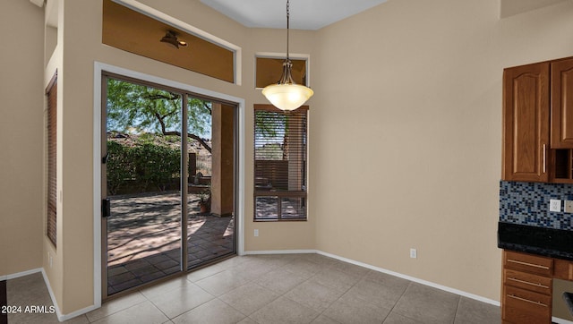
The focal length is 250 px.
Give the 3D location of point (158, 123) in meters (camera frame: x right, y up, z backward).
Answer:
(-1.61, 0.49, -3.13)

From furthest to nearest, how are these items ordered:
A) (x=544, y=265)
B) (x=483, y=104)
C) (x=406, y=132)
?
(x=406, y=132), (x=483, y=104), (x=544, y=265)

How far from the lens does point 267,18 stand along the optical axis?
12.4 ft

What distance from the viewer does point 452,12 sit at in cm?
295

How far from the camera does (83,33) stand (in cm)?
246

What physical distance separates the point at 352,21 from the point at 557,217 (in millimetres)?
3385

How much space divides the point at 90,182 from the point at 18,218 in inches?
64.6

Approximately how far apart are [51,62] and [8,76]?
0.76m

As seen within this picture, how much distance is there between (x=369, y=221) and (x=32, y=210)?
452cm

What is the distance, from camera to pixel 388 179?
3.43 m

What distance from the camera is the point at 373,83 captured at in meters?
3.56

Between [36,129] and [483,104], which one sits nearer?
[483,104]

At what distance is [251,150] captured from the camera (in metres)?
4.05

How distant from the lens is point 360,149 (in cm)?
368

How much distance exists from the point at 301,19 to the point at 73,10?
2.75 m

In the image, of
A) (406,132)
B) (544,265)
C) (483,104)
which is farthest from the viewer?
(406,132)

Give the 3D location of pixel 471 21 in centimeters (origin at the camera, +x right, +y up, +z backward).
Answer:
(208, 159, -282)

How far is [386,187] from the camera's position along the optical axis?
344 cm

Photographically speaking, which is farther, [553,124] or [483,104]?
[483,104]

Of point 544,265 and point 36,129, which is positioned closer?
point 544,265

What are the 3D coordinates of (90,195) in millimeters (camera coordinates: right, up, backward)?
(-1979, -340, -2537)

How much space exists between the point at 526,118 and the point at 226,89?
11.6ft

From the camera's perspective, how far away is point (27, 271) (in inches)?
128
